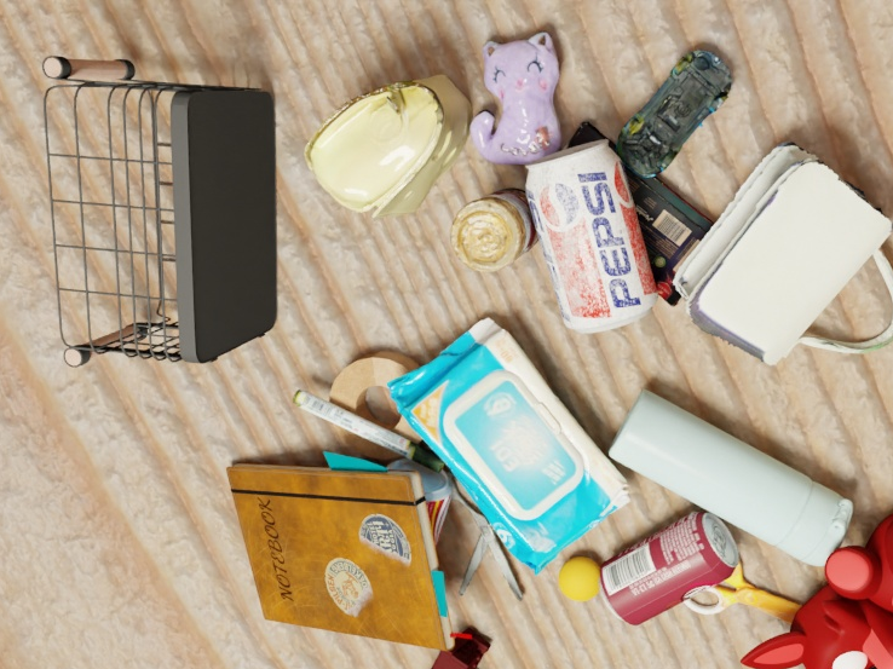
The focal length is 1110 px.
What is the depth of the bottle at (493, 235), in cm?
88.6
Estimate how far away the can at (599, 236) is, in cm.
87.1
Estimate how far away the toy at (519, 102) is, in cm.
88.9
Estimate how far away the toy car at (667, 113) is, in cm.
86.9
